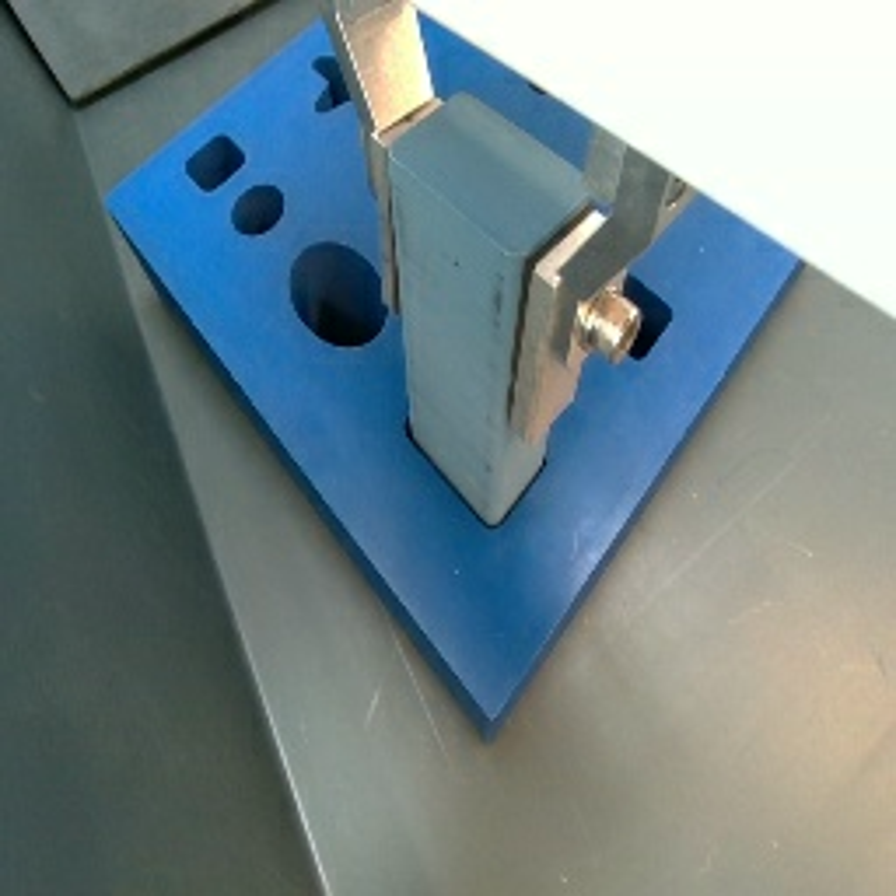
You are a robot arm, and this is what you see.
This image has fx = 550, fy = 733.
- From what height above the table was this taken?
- 8.3 in
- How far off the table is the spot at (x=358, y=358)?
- 2.0 in
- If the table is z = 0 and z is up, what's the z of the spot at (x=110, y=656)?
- 2.2 in
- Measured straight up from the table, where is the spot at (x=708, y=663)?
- 0.0 in
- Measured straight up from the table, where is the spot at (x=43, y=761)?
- 3.1 in
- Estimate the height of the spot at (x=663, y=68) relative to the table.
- 6.5 in
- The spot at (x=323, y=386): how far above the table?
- 2.0 in
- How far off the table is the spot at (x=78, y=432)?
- 1.9 in
